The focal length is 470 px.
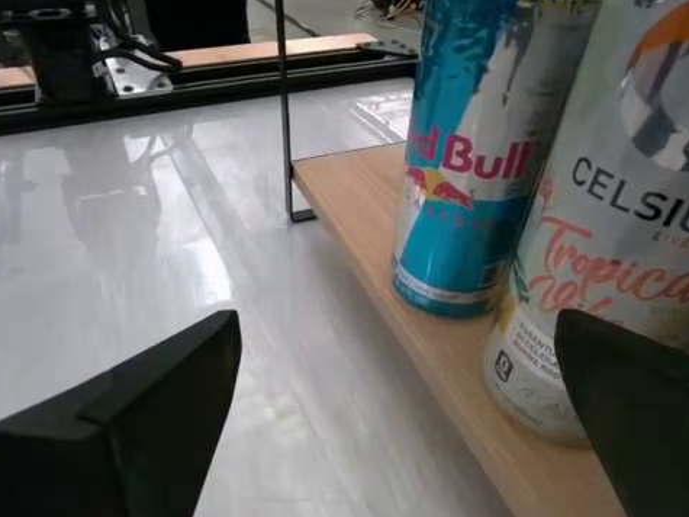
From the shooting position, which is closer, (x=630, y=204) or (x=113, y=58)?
(x=630, y=204)

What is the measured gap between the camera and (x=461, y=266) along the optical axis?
0.184 m

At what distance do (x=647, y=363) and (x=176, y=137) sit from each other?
1.410ft

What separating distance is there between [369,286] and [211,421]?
0.474ft

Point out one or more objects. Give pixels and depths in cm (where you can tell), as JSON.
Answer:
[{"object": "blue Red Bull can", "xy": [480, 157], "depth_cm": 15.3}, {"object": "wooden board", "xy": [386, 215]}]

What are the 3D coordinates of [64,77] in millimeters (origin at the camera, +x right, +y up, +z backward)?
(-251, 162, -421)

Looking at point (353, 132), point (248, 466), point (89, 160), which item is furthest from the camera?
point (353, 132)

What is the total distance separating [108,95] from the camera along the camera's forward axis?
1.466 feet

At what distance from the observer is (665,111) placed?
9.2cm

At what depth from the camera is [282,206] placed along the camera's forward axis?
0.348 meters

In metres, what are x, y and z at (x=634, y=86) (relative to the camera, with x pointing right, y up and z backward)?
(0.061, 0.036, -0.096)

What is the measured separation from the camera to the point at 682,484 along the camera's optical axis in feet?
0.232

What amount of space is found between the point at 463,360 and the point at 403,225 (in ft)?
0.197

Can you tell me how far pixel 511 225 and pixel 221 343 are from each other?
0.121 m

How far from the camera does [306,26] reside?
3.208m

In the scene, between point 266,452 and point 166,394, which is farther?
point 266,452

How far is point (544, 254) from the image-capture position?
13.1 centimetres

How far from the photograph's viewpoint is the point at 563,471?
0.505 feet
